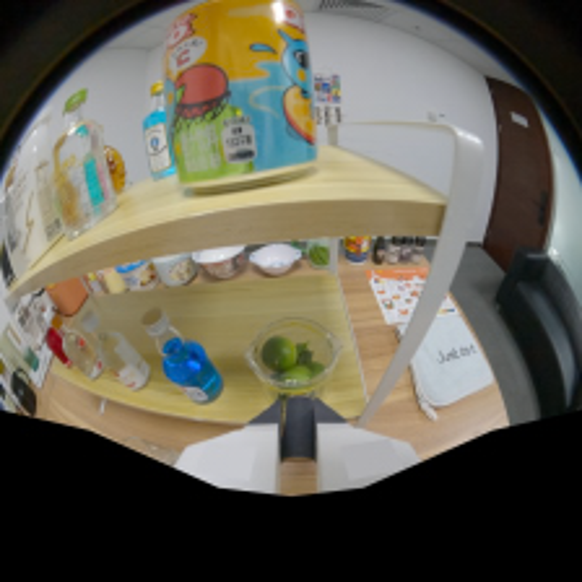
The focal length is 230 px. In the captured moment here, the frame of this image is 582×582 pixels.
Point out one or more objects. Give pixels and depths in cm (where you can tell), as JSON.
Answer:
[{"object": "dark chair", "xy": [546, 326]}, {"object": "white shelf post", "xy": [442, 248], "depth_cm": 5.6}, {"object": "clear glass bowl", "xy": [294, 378]}, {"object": "blue bottle", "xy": [188, 367], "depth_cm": 14.9}, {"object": "printed sheet", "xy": [404, 292], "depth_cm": 49.9}]

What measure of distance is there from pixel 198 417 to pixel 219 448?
11.7 cm

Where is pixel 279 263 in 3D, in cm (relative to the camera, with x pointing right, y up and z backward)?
(-3.1, 7.5, -58.6)

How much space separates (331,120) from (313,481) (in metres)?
1.968

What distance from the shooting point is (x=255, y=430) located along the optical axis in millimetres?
94

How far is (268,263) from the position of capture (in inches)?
23.03

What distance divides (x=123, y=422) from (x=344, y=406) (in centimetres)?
41.1

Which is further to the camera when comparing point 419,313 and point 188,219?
point 419,313

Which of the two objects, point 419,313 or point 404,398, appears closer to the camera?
point 419,313

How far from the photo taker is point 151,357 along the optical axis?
0.219m

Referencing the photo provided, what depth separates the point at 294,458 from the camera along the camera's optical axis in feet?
0.317

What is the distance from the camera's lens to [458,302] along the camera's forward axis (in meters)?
1.443

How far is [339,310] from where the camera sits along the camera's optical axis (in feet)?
0.846

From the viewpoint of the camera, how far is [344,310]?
0.844 ft

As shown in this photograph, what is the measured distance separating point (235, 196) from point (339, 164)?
0.061 metres

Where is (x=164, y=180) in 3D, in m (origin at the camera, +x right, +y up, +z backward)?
(-0.091, 0.081, -0.130)

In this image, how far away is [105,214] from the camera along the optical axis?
81 mm

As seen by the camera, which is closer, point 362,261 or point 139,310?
point 139,310
